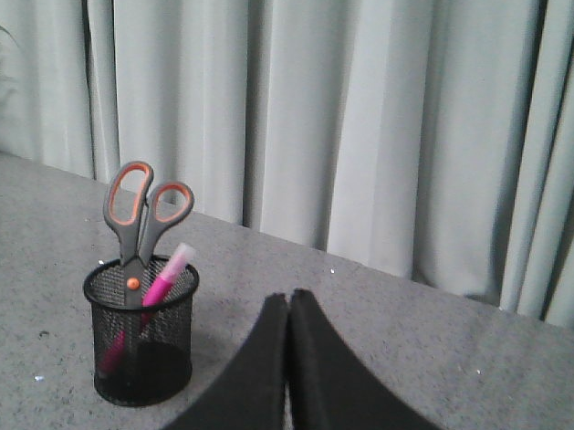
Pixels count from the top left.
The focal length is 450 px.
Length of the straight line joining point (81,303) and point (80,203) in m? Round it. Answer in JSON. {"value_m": 0.30}
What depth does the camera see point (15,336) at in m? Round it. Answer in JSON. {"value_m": 0.43}
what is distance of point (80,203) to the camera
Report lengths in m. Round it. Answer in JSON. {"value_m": 0.74}
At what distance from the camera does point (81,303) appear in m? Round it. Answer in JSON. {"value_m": 0.49}
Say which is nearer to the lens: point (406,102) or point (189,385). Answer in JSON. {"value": "point (189,385)"}
